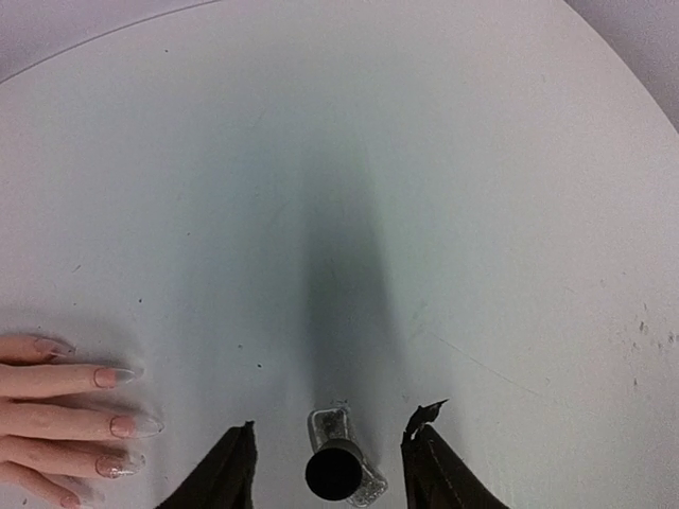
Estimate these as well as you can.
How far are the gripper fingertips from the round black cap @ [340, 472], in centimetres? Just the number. 2.5
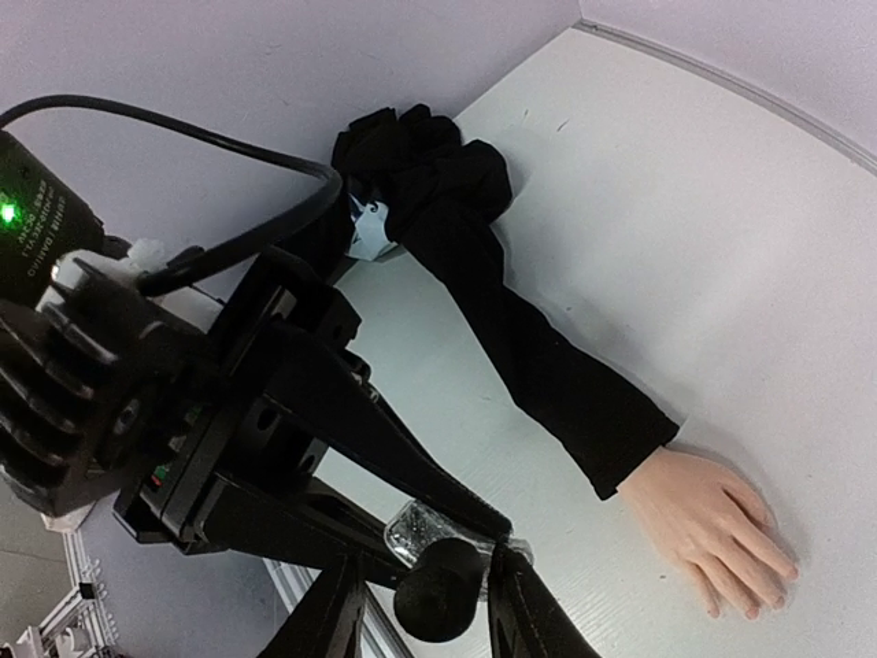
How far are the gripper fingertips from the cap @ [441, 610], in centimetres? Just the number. 2.0
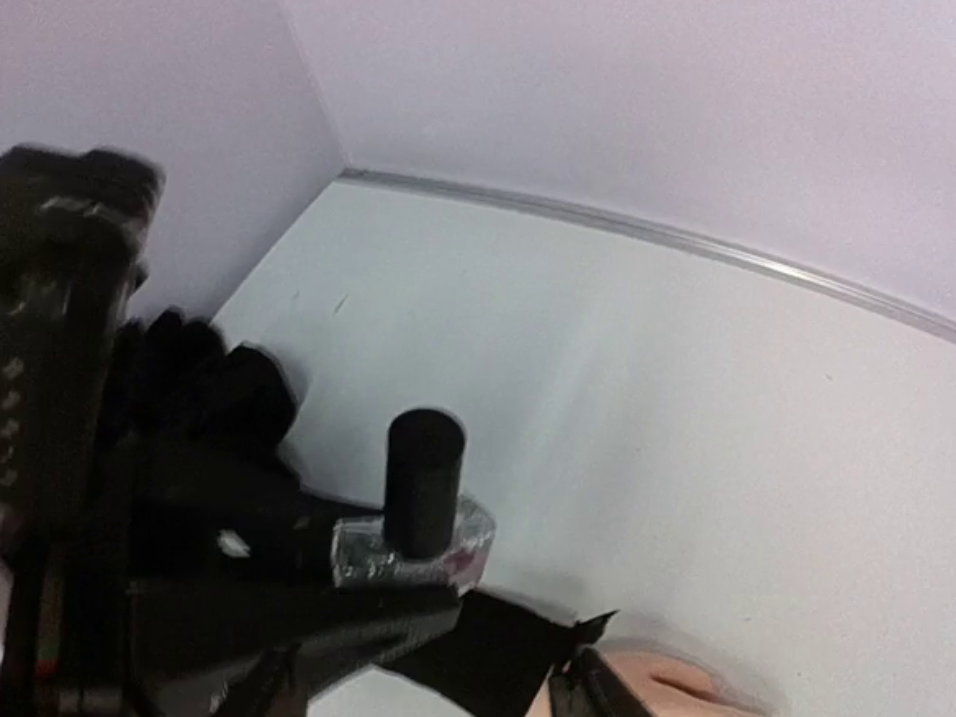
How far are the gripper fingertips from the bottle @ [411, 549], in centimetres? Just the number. 3.2
